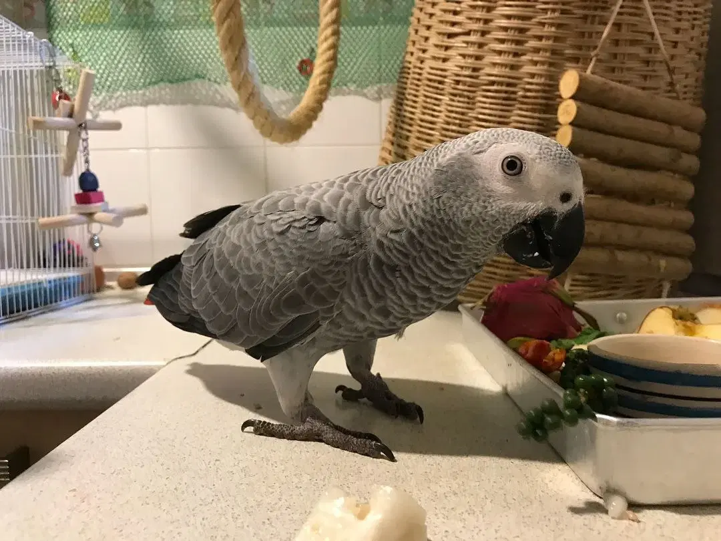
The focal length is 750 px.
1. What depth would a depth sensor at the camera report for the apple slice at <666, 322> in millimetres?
647
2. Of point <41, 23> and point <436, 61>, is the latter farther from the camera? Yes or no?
No.
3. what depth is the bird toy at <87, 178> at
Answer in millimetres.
919
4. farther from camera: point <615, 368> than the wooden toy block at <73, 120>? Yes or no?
No.
